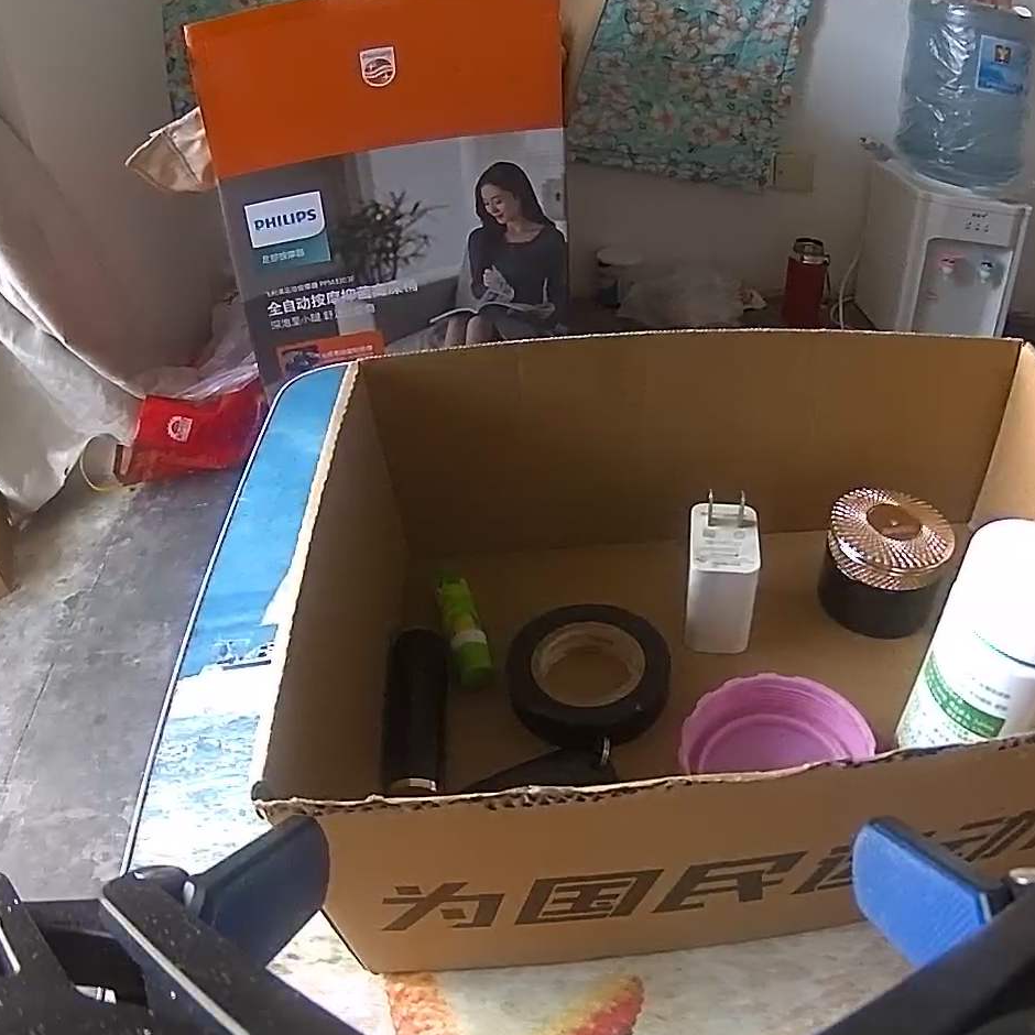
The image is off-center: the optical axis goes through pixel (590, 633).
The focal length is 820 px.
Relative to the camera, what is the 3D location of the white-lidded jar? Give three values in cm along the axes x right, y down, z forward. (12.9, -0.9, 21.7)
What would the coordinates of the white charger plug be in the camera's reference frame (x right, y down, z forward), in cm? (5.5, -4.2, 33.2)
